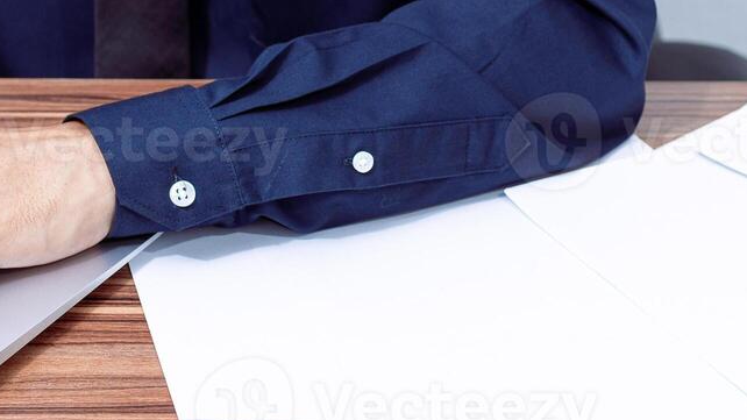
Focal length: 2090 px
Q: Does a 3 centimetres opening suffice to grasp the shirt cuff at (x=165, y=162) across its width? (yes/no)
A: no
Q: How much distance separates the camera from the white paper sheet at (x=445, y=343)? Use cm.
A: 80.2
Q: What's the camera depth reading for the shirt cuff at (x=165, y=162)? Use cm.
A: 86.3
